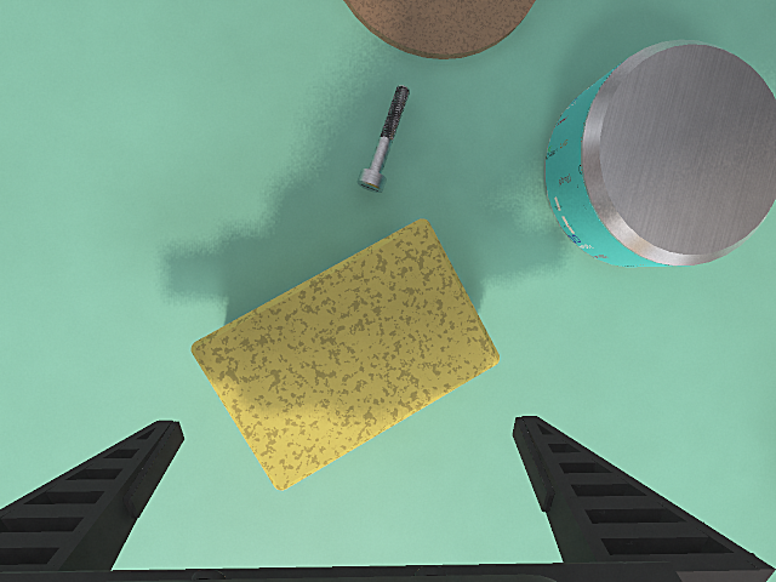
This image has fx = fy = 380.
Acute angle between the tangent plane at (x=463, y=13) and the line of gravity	90°
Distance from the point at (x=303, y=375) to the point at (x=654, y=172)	0.145 m
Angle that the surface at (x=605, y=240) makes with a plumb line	0°
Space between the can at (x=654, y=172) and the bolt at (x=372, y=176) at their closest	0.064 m
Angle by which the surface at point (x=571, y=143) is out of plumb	0°
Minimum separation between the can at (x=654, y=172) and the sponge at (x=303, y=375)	0.058 m
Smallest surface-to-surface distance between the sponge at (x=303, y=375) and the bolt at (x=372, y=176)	0.018 m
